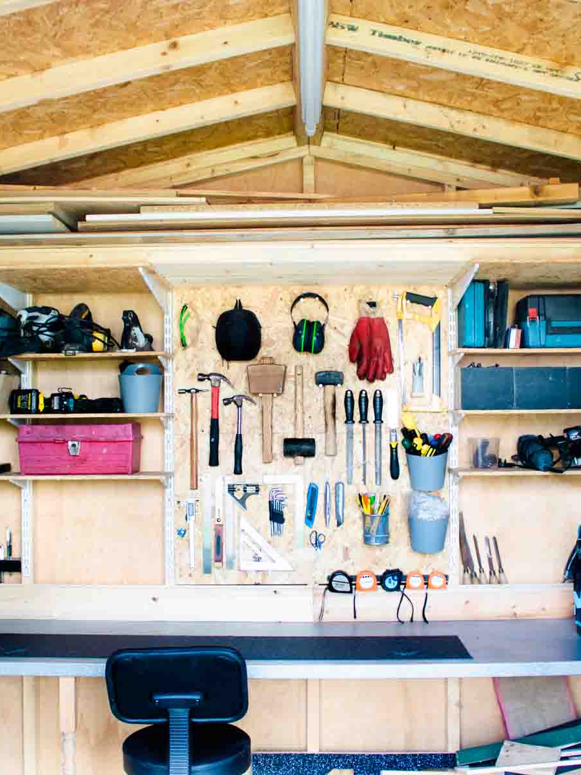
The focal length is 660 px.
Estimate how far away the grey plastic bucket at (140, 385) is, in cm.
290.0
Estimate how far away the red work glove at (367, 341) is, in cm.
298.4
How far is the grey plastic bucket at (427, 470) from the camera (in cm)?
289.6
